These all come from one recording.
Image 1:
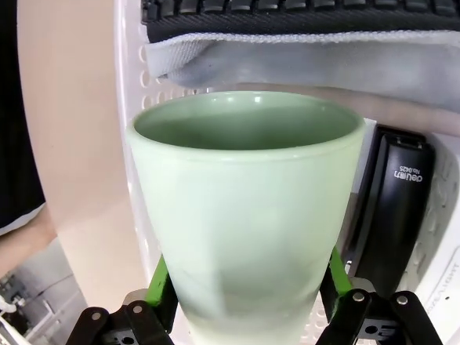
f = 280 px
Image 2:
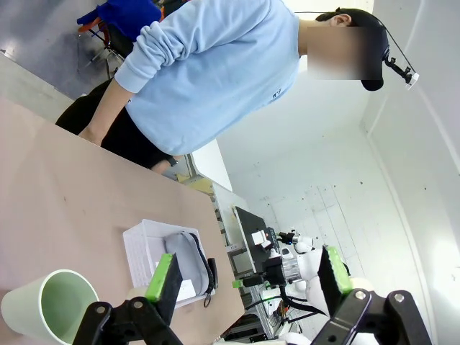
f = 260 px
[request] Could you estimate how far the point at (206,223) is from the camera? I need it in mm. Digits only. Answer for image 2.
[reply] 1064
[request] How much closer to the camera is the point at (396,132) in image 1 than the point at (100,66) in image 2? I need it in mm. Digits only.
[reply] 2074
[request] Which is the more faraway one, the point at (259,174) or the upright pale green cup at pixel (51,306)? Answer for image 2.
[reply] point at (259,174)
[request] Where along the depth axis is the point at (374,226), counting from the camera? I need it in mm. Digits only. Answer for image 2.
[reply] 2744
